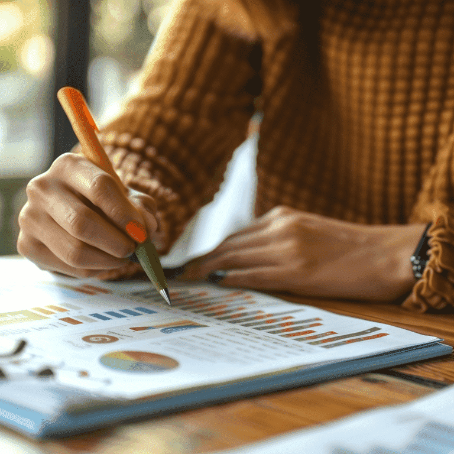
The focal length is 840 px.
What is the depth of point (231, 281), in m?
0.58
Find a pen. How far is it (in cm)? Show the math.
Pixel: (103, 161)
Endpoints: (64, 87), (168, 303)
Apparent span = √((168 − 64)² + (303 − 87)²) = 240 px
Real span ≈ 14.9 cm
Distance from the camera = focal length × real span ÷ apparent span = 840 × 14.9 ÷ 240 = 52.1 cm
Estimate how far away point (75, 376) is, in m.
0.38
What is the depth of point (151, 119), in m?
0.71
